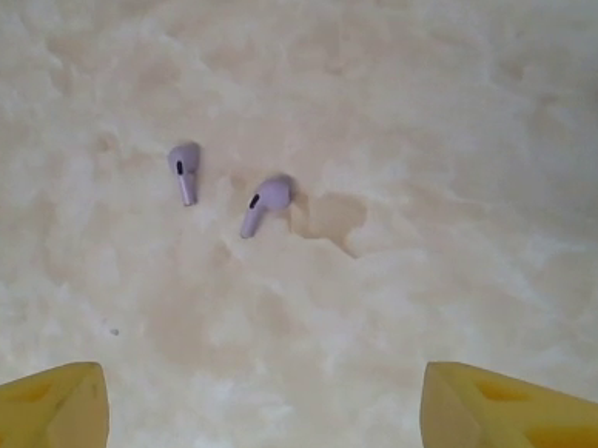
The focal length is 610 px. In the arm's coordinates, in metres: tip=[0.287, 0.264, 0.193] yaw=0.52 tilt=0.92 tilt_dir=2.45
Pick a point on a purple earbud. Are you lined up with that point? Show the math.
Purple earbud: pixel (185, 171)
Where the gripper would land, going straight down: (445, 401)
Error right in the image ≈ -0.118 m
Error up in the image ≈ 0.114 m
Image right, in the arm's axes = (cos(yaw), sin(yaw)) = (cos(0.52), sin(0.52)) = (0.868, 0.497)
Image up, in the arm's axes = (-sin(yaw), cos(yaw)) = (-0.497, 0.868)
Move = error right * image right + error up * image up = -0.118 * (0.868, 0.497) + 0.114 * (-0.497, 0.868) = (-0.159, 0.040) m
New position = tip + move = (0.287, 0.264) + (-0.159, 0.040) = (0.128, 0.304) m
Distance to move = sqrt((-0.159)^2 + 0.040^2) = 0.164 m
Lined up (within 0.02 m)? 0.164 >= 0.02, so no
